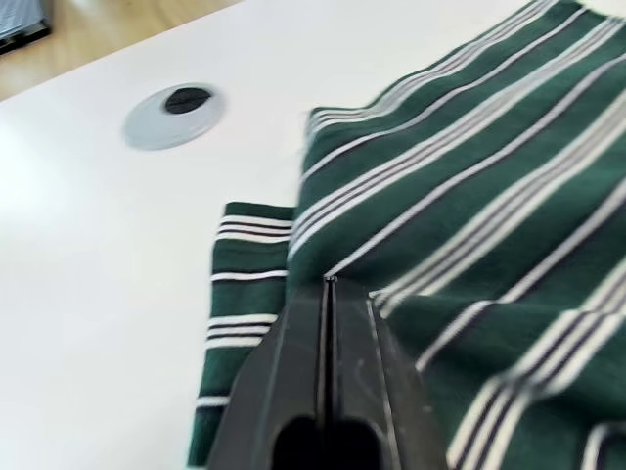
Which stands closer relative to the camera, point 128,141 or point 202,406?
point 202,406

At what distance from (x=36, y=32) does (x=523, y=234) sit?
48.6 cm

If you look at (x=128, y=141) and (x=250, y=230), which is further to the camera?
(x=128, y=141)

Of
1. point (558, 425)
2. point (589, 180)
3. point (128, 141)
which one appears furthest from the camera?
point (128, 141)

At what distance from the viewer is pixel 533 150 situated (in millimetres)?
106

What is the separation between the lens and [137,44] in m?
0.238

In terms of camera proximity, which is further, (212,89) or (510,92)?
(212,89)

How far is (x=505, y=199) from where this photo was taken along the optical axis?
0.095m

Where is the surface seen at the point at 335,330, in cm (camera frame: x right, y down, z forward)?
(0.4, 1.6, 6.3)

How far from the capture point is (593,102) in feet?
0.371

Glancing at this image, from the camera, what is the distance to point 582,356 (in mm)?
68

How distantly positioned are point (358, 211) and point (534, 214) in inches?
2.09

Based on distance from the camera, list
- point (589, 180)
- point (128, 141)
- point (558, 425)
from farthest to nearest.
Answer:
point (128, 141)
point (589, 180)
point (558, 425)

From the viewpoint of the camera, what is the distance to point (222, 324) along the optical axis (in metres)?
0.087

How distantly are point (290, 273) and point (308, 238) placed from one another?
0.013 meters

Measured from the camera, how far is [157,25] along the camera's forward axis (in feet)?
0.910

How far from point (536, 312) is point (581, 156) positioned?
6.4 centimetres

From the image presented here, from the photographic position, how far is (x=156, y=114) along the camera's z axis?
0.184m

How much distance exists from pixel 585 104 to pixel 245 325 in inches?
5.91

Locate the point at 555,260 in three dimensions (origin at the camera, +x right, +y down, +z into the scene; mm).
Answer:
(68, 2, 85)

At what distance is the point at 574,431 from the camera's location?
0.210ft

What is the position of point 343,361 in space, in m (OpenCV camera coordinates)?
(0.005, 0.021, 0.057)

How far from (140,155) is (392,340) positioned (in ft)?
0.565
